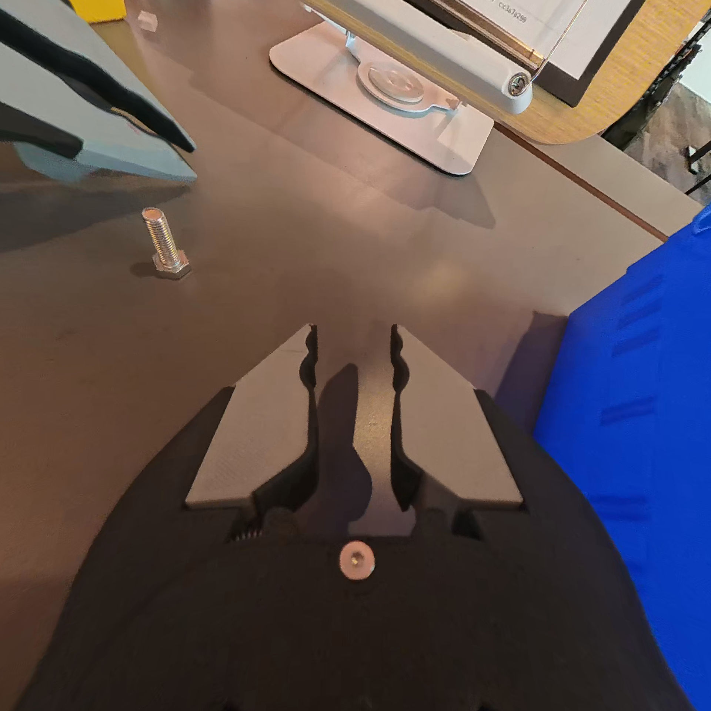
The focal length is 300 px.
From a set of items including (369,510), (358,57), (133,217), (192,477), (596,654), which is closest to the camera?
(596,654)

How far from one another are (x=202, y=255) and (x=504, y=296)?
0.22 metres

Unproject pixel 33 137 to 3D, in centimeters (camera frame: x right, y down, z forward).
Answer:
(-13.0, -8.8, 12.1)

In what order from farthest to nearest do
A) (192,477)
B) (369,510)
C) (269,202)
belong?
(269,202), (369,510), (192,477)

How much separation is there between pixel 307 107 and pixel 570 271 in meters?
0.29

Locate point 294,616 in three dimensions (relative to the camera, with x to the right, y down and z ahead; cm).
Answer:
(-0.9, 3.8, 4.3)

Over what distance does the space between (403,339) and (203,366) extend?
0.345ft

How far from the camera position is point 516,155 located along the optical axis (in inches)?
13.63

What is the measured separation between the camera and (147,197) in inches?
7.36

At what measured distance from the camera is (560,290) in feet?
0.87

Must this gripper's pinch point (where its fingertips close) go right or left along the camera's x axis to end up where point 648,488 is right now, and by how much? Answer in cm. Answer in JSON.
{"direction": "right", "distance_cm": 10.2}

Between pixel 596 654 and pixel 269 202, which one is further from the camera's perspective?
pixel 269 202

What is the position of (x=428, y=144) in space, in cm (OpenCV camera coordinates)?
(7.2, -20.9, 29.6)

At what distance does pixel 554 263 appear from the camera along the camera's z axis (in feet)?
0.92

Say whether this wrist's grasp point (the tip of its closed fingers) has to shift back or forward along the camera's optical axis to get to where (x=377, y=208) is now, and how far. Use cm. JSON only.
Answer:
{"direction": "forward", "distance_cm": 9.0}

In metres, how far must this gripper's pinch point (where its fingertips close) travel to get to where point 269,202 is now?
0.13

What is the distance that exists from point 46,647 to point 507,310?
295 millimetres

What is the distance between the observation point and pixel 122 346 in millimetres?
148

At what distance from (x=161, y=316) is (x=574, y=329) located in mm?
278

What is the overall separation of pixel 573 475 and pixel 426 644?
133mm

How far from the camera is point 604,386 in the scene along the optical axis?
0.16 metres

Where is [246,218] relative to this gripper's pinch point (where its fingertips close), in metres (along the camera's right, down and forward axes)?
(-0.073, -0.079, 0.049)

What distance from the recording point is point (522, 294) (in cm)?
24.8

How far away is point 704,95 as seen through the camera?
4.07m

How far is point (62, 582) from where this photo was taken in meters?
0.11

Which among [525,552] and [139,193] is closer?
[525,552]

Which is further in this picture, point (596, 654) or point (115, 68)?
point (115, 68)
